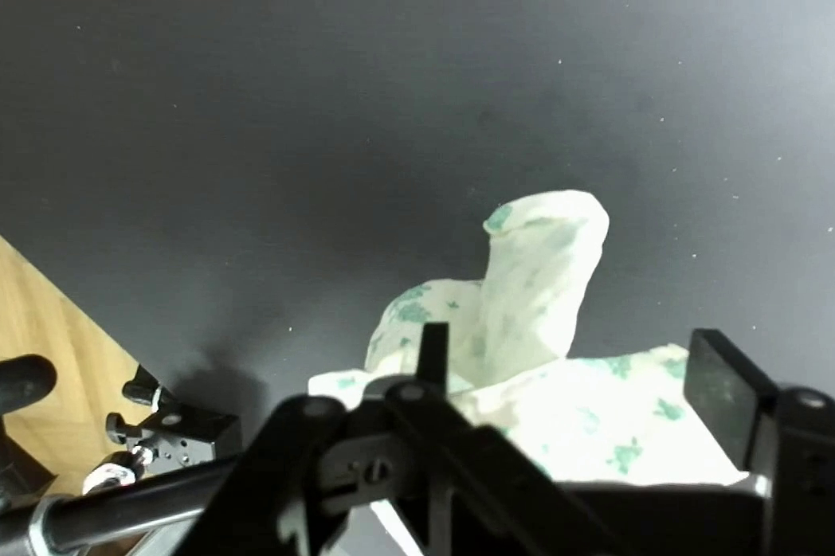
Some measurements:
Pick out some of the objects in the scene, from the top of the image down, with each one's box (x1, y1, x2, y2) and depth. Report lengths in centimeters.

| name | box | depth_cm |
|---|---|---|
| black metal clamp | [104, 367, 242, 474] | 44.4 |
| black metal pipe | [45, 457, 236, 552] | 23.2 |

